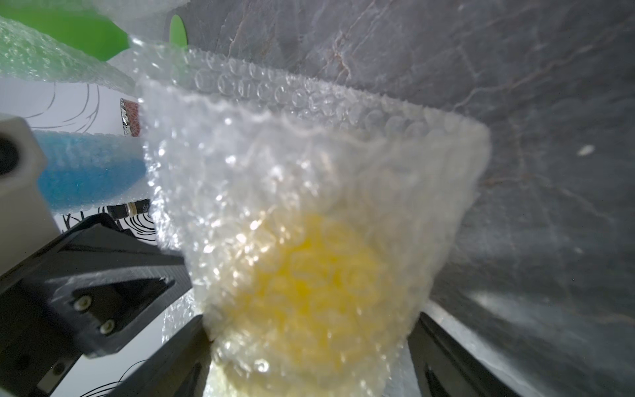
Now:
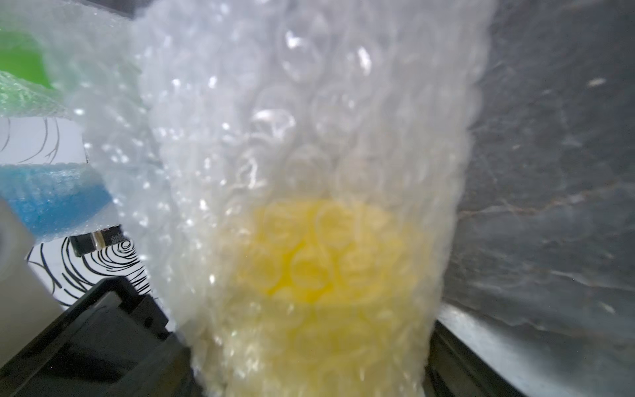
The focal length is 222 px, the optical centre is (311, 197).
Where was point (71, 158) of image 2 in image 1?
[109, 125]
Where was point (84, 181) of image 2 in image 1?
[120, 155]
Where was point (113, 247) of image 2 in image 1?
[144, 214]
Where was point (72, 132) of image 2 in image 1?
[111, 97]
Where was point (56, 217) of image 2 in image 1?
[93, 189]
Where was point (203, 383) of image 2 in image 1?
moved
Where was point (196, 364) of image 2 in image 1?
moved
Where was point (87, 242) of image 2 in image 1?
[121, 210]
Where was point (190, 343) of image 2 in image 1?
moved
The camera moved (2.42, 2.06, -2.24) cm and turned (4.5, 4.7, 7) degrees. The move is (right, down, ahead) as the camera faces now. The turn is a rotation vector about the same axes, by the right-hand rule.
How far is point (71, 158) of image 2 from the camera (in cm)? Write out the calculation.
In image 1: (109, 125)
Lens distortion: small
With the camera's turn undone = (109, 125) rotated by (-4.5, -4.7, -7) degrees = (70, 166)
Disparity in y = 166 - 158 = 8 px, too small to triangulate
Estimated depth ≈ 49.3 cm
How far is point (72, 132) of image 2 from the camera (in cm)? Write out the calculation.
In image 1: (111, 97)
Lens distortion: small, but non-square pixels can throw off triangulation
Estimated depth ≈ 48.9 cm
